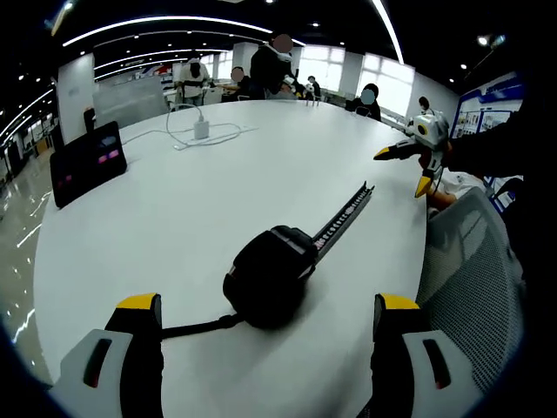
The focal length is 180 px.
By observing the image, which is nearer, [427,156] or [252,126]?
[427,156]

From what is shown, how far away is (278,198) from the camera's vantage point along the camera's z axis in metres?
0.309

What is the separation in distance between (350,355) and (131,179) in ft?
1.582

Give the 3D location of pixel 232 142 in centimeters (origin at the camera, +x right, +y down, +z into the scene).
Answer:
(-11.5, -19.8, 48.5)

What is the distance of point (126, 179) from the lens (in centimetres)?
31.2

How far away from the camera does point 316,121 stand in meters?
0.828

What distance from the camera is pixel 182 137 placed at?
50.7 centimetres

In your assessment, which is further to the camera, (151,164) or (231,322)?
(151,164)

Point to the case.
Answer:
(271, 274)

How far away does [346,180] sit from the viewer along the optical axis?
389 millimetres

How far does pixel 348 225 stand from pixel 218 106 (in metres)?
1.034

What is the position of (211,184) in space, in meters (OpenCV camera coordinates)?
(-0.114, -0.052, 0.324)

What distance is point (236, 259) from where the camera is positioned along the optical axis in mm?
121

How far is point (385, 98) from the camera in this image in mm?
3528

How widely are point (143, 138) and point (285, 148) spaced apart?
51.6 centimetres

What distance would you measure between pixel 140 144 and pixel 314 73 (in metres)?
6.004

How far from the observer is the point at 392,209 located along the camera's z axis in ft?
1.075
